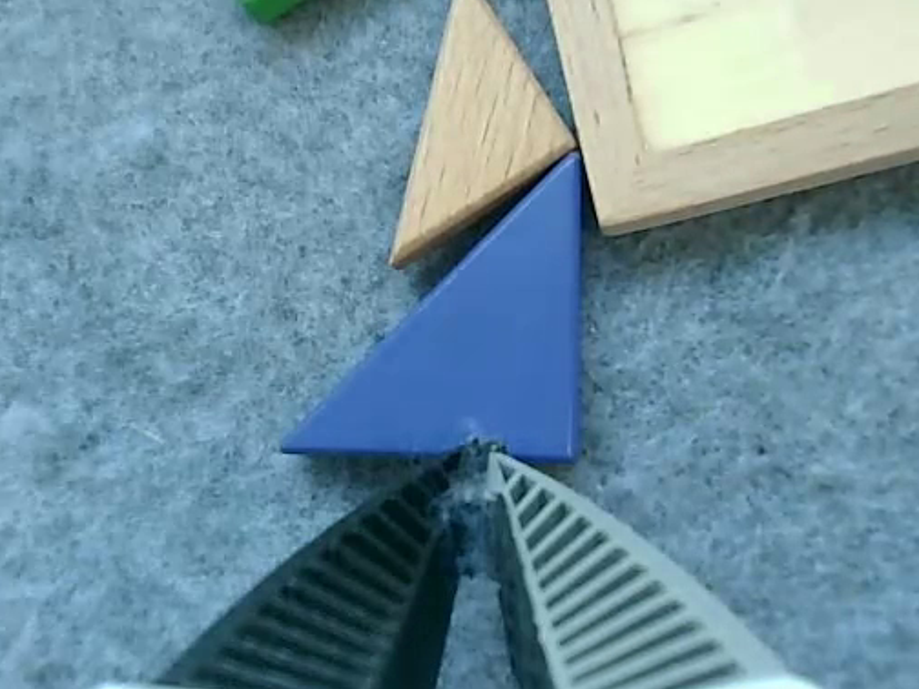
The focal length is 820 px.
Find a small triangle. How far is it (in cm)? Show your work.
Location: (476, 126)
Opposite edges: (423, 115), (572, 151)
Size in the image = sqrt((572 - 423)^2 + (151 - 115)^2) = 153 px
Actual size ≈ 2.4 cm
Distance from the camera = focal length * actual size / size in the image = 820 * 2.4 / 153 = 12.9 cm
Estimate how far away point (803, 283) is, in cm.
12.5
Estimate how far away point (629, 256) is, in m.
0.129
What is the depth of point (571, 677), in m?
0.080
